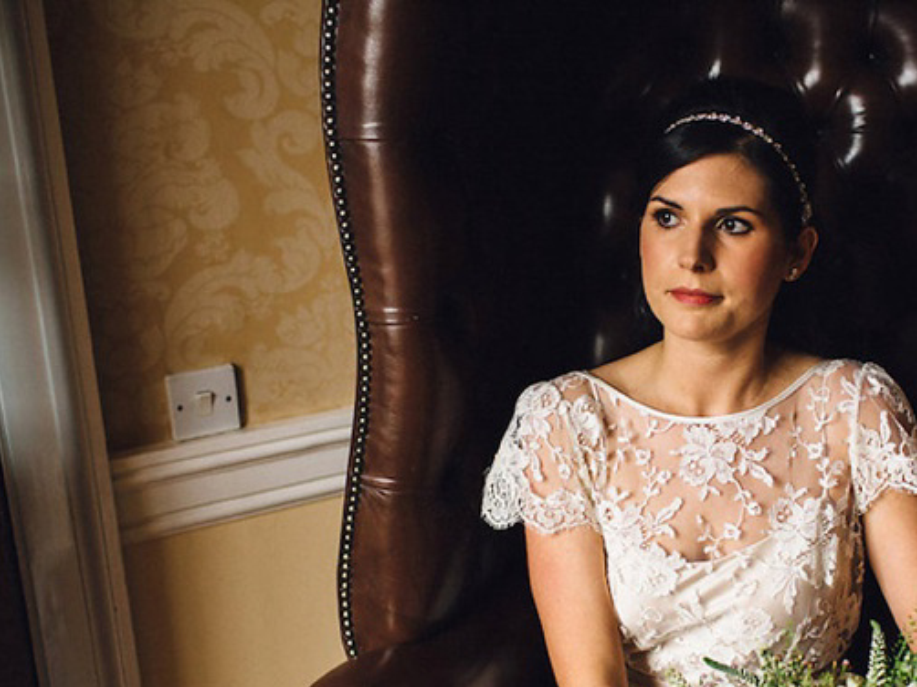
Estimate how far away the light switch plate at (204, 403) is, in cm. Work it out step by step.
Endpoints: (168, 409), (241, 395)
Physical size ~ 12.6 cm
Apparent size = sqrt((241 - 168)**2 + (409 - 395)**2) = 74 px
Focal length ~ 1260 px
Depth = focal length * physical size / apparent size = 1260 * 12.6 / 74 = 214.5 cm
